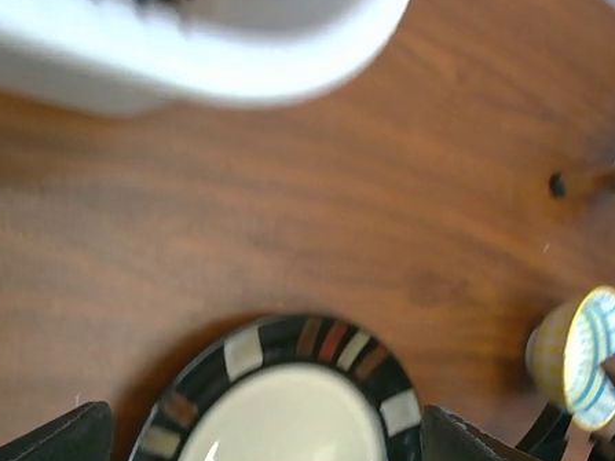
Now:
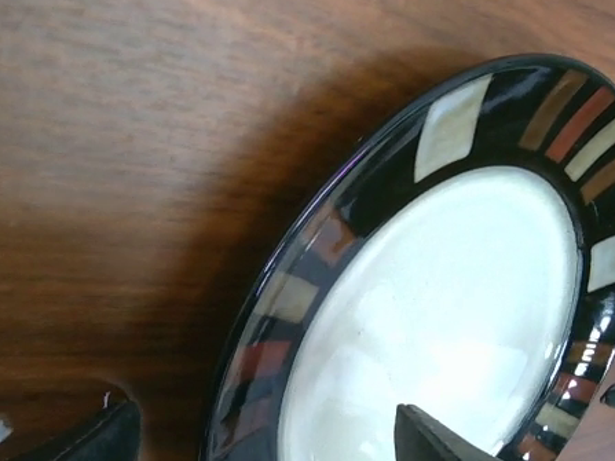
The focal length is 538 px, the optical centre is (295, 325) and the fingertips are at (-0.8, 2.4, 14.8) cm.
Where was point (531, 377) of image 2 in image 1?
out of view
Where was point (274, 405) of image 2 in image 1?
out of view
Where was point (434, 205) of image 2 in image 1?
[251, 388]
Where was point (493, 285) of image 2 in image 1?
[312, 434]
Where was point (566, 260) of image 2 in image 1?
[365, 415]
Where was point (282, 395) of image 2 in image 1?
out of view
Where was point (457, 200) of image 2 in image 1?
[267, 384]
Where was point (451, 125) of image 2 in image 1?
[244, 349]
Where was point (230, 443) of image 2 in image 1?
out of view
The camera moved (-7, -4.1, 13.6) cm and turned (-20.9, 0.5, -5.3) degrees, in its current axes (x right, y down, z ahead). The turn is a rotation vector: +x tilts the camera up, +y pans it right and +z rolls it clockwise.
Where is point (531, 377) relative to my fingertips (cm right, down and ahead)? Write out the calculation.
Same point in image 1: out of view, so can't triangulate
Depth by eye ≈ 25.2 cm
Right of the camera ≈ 11.2 cm
Down from the camera ≈ 2.5 cm
From the fingertips = (right, down, depth) − fingertips = (11.2, 2.5, 25.2) − (-0.8, 2.4, 14.8) = (12.0, 0.1, 10.4) cm
If I closed now, would that point be between the fingertips? no
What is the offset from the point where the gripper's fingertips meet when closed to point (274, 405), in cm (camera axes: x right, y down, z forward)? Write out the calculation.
Same point in image 1: out of view, so can't triangulate
Depth by eye ≈ 15.8 cm
Right of the camera = (x − centre x) × depth ÷ focal length = (274 − 295) × 15.8 ÷ 538 = -0.6 cm
Down from the camera = (y − centre y) × depth ÷ focal length = (405 − 325) × 15.8 ÷ 538 = 2.3 cm
From the fingertips = (right, down, depth) − fingertips = (-0.6, 2.3, 15.8) − (-0.8, 2.4, 14.8) = (0.2, -0.1, 1.0) cm
If I closed now, would that point be between the fingertips? maybe
